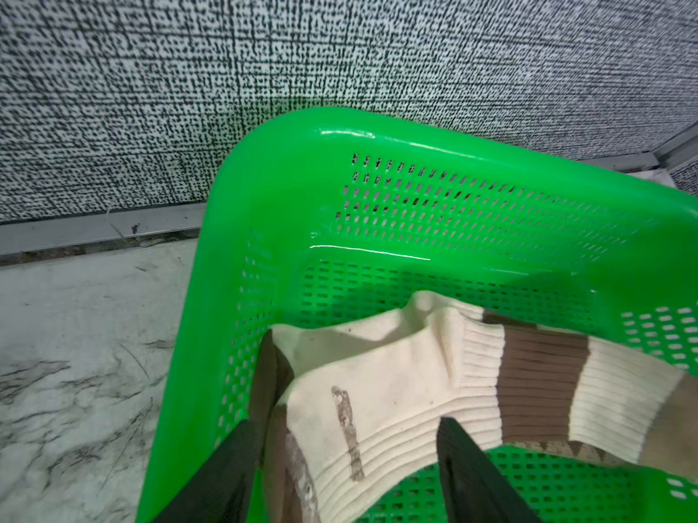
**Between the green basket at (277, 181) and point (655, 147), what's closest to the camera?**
green basket at (277, 181)

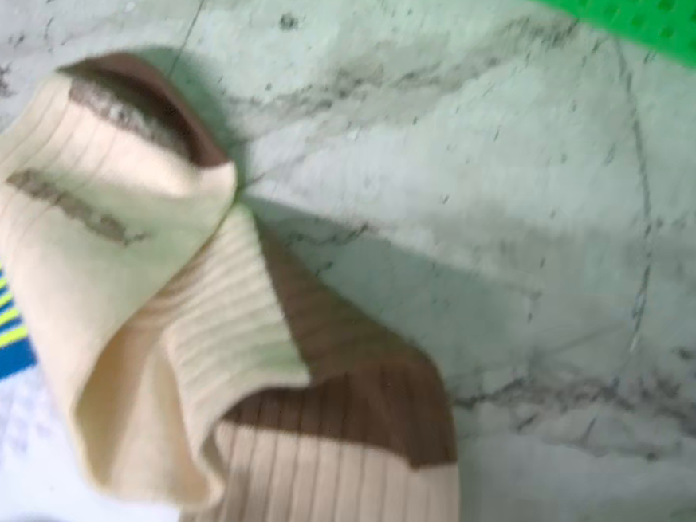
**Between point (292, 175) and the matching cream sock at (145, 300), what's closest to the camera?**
matching cream sock at (145, 300)

